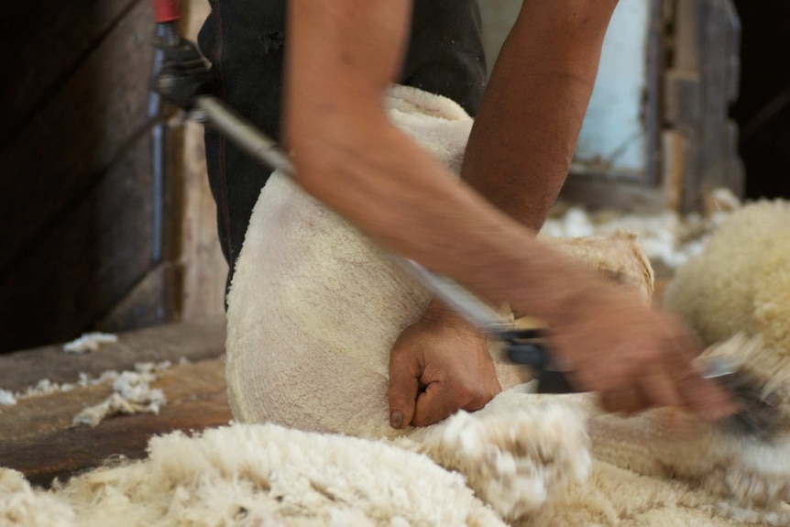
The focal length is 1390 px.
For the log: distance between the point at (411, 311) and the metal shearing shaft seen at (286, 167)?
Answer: 26cm
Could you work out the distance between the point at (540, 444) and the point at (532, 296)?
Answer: 14cm
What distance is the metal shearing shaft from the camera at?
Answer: 137cm
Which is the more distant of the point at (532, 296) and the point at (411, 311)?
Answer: the point at (411, 311)
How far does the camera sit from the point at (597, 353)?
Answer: 117cm
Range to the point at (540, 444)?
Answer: 122cm
